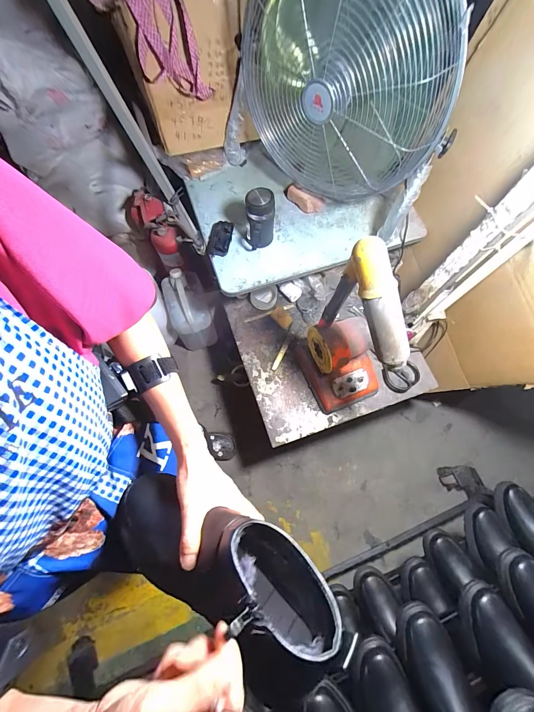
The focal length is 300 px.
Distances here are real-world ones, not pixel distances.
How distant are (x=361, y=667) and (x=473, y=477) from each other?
2.665 ft

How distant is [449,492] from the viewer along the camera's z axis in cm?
114.9

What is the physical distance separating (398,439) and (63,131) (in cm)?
166.2

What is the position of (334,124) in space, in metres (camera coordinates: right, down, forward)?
(0.147, -0.506, 0.650)

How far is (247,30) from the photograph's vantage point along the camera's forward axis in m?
0.647

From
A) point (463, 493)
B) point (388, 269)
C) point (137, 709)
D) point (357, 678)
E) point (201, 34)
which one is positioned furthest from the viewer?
point (463, 493)

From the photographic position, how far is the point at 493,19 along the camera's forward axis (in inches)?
21.22

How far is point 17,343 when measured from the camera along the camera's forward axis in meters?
0.187

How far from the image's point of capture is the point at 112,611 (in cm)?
101.5

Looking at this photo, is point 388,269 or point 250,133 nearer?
point 388,269

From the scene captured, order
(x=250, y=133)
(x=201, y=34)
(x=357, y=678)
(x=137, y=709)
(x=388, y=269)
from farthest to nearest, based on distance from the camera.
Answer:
(x=250, y=133), (x=201, y=34), (x=357, y=678), (x=388, y=269), (x=137, y=709)

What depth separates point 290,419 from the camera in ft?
2.933

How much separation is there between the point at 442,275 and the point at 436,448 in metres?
0.790

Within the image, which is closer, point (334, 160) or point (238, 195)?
point (334, 160)

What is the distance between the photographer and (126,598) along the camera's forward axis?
1038 mm

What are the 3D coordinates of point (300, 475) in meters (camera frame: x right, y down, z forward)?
(0.135, 0.478, 1.187)

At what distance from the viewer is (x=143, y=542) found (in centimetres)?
32.8

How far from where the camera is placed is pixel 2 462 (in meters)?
0.187

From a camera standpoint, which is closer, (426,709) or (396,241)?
(426,709)

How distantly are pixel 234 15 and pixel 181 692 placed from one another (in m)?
1.077

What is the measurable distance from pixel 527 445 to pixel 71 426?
1617 mm

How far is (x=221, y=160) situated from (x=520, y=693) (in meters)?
1.221

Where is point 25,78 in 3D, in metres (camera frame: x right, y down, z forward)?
(-0.662, -0.763, 0.816)
